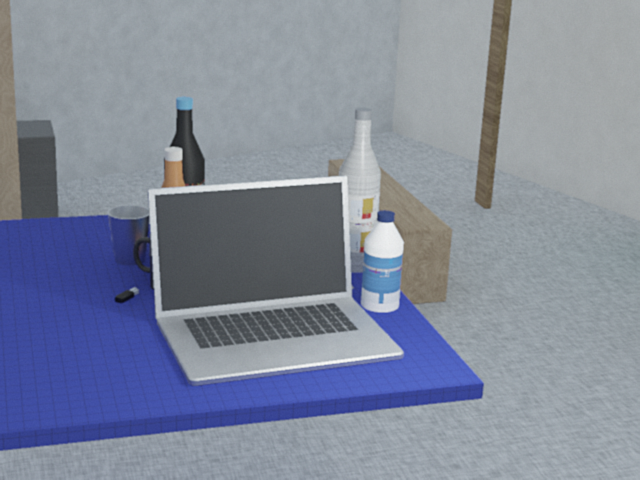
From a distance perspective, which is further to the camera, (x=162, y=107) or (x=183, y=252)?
(x=162, y=107)

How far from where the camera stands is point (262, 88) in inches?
214.19

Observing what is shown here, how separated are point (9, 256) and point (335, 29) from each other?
376.2 centimetres

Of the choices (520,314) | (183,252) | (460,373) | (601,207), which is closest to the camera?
(460,373)

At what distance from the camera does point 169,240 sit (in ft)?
5.893

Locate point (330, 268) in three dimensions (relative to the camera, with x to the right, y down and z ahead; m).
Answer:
(0.018, 0.049, 1.899)

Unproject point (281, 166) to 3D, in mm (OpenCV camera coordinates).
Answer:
(-185, -354, 5318)

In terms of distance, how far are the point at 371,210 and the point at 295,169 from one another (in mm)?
3279

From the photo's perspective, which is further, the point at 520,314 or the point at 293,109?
the point at 293,109

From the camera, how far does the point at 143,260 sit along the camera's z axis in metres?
2.055

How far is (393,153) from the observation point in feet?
18.435

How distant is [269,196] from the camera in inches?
72.74

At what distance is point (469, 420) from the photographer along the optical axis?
10.103 feet

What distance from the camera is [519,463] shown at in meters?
2.878

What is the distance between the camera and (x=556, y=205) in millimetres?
4931

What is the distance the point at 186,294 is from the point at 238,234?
131 mm

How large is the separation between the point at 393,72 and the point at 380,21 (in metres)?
0.300
